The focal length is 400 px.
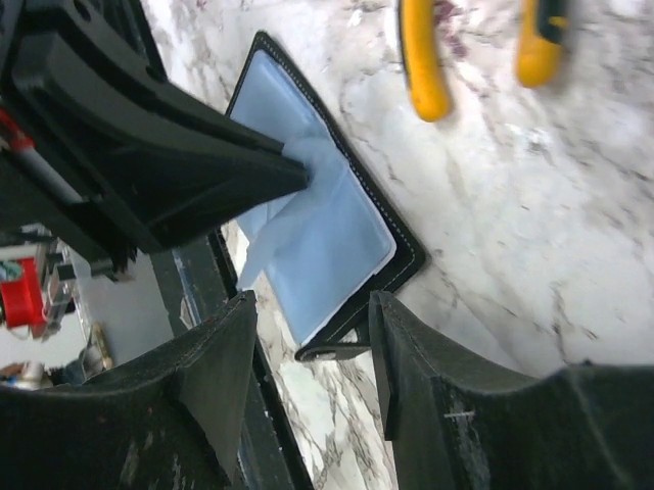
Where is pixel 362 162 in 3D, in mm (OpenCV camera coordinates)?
(15, -40, 189)

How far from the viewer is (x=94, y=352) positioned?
625mm

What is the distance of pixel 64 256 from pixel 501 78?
0.856m

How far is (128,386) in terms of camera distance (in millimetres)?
65

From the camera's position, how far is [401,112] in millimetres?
169

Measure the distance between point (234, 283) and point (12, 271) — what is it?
208.1cm

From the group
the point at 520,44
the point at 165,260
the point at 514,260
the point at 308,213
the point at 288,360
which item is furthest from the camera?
the point at 165,260

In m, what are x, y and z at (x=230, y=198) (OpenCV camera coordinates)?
(-0.049, -0.024, 0.195)

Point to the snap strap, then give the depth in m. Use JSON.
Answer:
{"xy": [331, 349], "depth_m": 0.194}

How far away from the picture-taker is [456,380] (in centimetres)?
6.7

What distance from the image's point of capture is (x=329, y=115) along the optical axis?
0.199 metres

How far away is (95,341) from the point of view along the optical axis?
24.08 inches

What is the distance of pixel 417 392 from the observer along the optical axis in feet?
0.249

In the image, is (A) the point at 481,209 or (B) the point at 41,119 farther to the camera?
(A) the point at 481,209

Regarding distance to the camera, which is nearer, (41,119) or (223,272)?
(41,119)

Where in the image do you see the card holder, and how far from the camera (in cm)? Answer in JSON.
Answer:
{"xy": [336, 245], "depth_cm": 19.8}

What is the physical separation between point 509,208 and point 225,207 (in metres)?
0.130

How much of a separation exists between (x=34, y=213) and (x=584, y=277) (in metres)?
0.190

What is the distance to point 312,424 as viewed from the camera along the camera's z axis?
249mm
